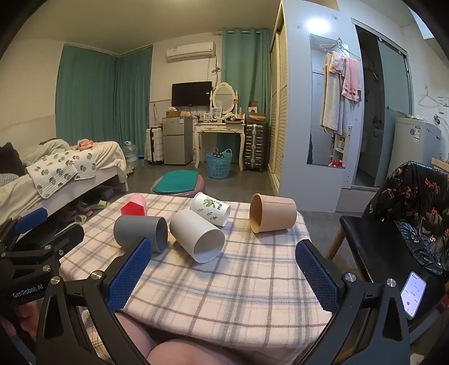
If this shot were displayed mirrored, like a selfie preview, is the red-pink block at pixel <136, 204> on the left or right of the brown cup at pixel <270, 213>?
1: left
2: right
2
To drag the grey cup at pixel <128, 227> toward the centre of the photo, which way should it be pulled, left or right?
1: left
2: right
2
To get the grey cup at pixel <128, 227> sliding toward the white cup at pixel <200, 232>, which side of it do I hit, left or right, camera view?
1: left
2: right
1
